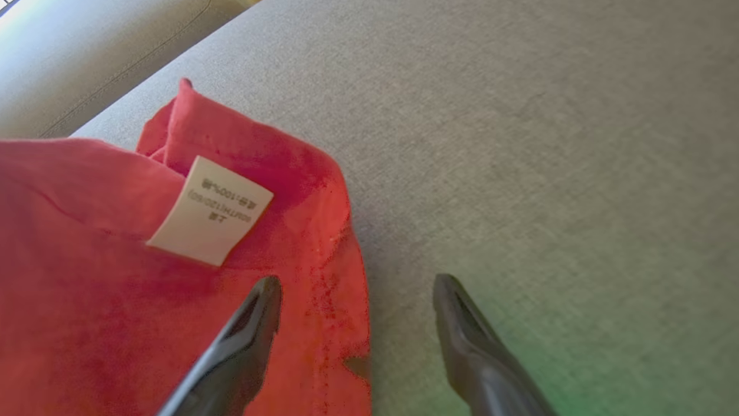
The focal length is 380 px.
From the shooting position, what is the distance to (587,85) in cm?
12.8

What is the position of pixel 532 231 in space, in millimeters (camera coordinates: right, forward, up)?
(44, 106, -6)

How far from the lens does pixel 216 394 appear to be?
0.221 feet

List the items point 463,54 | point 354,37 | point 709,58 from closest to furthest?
1. point 709,58
2. point 463,54
3. point 354,37

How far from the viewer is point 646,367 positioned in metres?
0.081

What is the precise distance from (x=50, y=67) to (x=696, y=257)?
0.676 meters

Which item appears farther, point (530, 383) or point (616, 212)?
point (616, 212)

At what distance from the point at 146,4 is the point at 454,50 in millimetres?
516

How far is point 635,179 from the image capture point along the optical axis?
10.4 centimetres

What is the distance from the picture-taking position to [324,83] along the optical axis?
0.180m

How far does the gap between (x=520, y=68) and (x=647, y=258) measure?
82mm

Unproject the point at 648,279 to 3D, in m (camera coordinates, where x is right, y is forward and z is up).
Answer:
(0.064, 0.090, -0.017)

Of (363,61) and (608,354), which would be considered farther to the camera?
(363,61)

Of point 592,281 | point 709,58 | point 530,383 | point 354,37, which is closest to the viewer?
point 530,383

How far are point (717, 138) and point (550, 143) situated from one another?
40mm

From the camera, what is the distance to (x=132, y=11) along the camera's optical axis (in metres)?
0.495

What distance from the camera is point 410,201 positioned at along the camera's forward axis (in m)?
0.125

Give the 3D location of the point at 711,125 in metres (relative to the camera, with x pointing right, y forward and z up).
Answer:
(0.091, 0.105, 0.022)

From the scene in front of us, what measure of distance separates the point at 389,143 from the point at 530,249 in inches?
2.49

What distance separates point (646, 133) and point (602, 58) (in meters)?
0.037

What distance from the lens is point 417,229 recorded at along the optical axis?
118 mm

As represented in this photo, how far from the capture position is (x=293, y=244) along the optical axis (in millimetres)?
126

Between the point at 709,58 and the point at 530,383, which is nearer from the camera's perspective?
the point at 530,383
